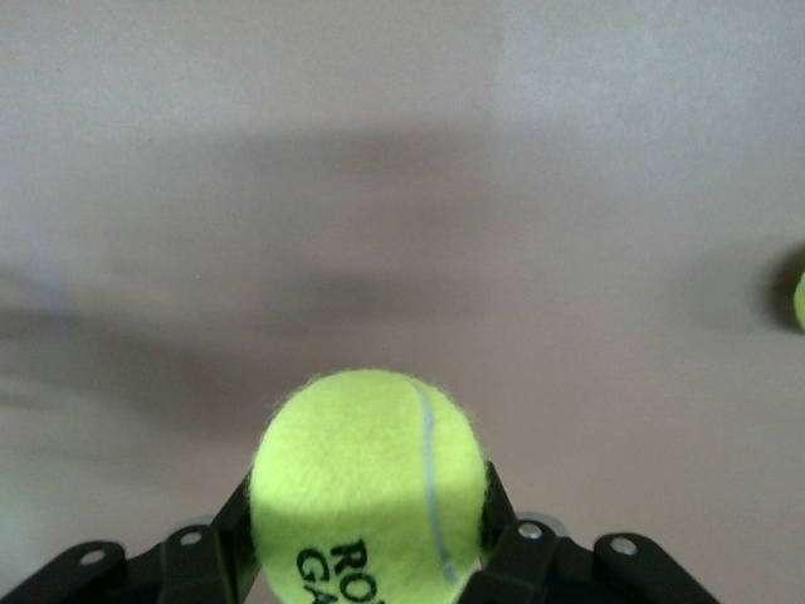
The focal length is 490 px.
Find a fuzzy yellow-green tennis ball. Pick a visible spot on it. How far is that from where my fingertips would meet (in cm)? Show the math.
Where the fingertips would meet: at (373, 481), depth ≈ 16.4 cm
Fuzzy yellow-green tennis ball: at (367, 490), depth ≈ 10.6 cm
Ahead = object depth - fingertip depth = 10.6 - 16.4 = -5.8 cm
Right of the fingertips ≈ 0.3 cm
Down from the fingertips ≈ -1.9 cm
Straight-line distance = √(ahead² + right² + down²) = √((-5.8)² + 0.3² + (-1.9)²) = 6.1 cm
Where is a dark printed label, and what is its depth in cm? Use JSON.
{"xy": [333, 575], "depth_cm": 10.5}
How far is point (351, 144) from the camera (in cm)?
33.4
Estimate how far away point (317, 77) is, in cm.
32.3
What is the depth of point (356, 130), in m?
0.330
